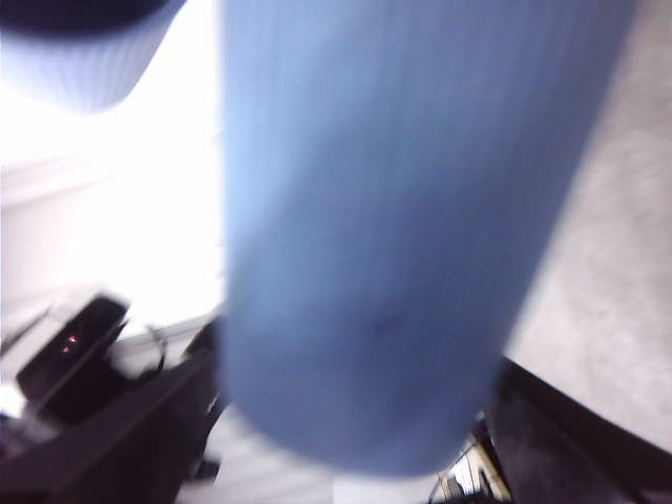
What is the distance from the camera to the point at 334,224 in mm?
74

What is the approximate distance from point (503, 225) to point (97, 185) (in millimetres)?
1871

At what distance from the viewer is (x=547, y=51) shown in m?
0.06

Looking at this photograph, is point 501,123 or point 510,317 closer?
point 501,123

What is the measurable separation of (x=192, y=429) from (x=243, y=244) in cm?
5.5

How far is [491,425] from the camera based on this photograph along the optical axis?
115 mm

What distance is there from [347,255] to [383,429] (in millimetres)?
40

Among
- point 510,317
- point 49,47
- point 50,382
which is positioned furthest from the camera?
point 50,382

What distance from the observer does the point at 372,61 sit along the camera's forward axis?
62 millimetres

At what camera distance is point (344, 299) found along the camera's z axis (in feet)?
0.26

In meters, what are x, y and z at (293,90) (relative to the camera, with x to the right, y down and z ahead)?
(-0.007, -0.022, 0.066)

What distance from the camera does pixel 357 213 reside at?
7.2cm

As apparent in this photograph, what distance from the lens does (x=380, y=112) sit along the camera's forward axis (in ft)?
0.21

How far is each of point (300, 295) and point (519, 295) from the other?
39 millimetres

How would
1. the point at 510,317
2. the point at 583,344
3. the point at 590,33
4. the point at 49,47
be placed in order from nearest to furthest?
the point at 590,33
the point at 510,317
the point at 49,47
the point at 583,344

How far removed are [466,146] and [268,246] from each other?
35 millimetres

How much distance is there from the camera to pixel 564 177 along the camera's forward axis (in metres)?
0.07

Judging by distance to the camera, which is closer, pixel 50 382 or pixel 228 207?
pixel 228 207

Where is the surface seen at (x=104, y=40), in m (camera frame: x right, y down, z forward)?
(-0.076, -0.067, 0.152)

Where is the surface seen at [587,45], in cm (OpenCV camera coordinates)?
(3.2, -2.7, 6.2)

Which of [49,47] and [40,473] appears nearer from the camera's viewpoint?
[40,473]

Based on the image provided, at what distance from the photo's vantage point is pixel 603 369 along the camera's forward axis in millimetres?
327
